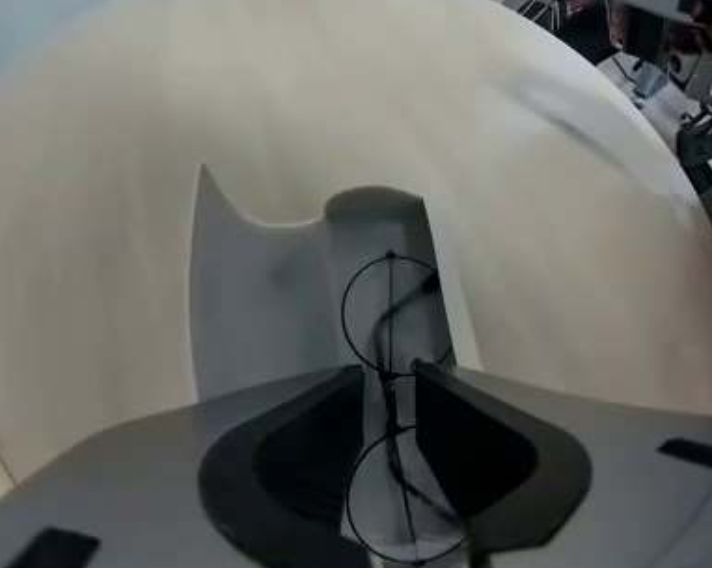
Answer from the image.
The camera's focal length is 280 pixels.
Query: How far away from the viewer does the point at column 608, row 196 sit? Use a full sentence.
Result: The camera is separated from the point at column 608, row 196 by 16.2 centimeters.
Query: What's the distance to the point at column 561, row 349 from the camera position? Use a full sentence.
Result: The camera sees the point at column 561, row 349 at a depth of 13.4 centimeters.
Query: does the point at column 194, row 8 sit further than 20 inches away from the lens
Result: no
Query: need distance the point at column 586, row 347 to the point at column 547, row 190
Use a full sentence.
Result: Taking depth into account, the point at column 586, row 347 and the point at column 547, row 190 are 10.5 centimeters apart.
